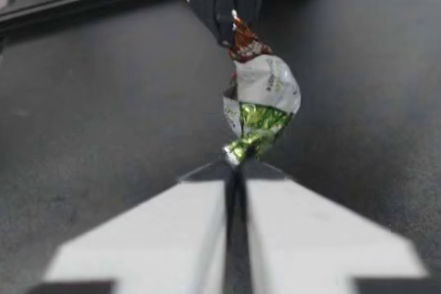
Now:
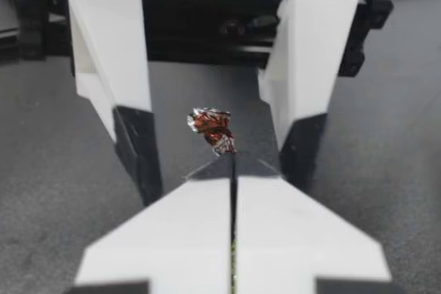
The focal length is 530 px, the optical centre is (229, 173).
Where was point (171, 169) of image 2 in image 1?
[202, 123]
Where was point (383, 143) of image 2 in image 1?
[407, 84]
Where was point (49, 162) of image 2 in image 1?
[86, 125]
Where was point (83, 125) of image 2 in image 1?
[115, 89]
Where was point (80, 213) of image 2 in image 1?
[118, 169]
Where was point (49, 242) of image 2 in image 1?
[92, 197]
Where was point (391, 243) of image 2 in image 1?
[418, 177]
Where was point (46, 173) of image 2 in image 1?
[84, 135]
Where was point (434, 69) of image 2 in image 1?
out of view
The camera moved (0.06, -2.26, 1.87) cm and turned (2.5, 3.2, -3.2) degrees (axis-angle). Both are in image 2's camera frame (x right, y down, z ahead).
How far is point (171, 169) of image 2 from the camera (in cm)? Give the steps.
Same point in image 1: (202, 123)
Lens distortion: small
Corrected for the turn = (202, 123) rotated by (-2.5, -3.2, 3.2) degrees = (175, 144)
Disparity in y = 144 - 169 = -25 px
Pixels from centre = 144 - 173 = -29 px
Depth = (focal length · move down - pixels from centre · move ahead) / disparity = (530 · (-2.26) - (-29) · 1.87) / (-25) = (-1197.8 - (-54.23)) / (-25) = -1143.57 / (-25) = 45.7 cm
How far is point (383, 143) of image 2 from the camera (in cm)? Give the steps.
Same point in image 1: (407, 84)
Lens distortion: small
Corrected for the turn = (407, 84) rotated by (-2.5, -3.2, 3.2) degrees = (378, 118)
Disparity in y = 118 - 143 = -25 px
Pixels from centre = 118 - 173 = -55 px
Depth = (focal length · move down - pixels from centre · move ahead) / disparity = (530 · (-2.26) - (-55) · 1.87) / (-25) = (-1197.8 - (-102.85)) / (-25) = -1094.95 / (-25) = 43.8 cm
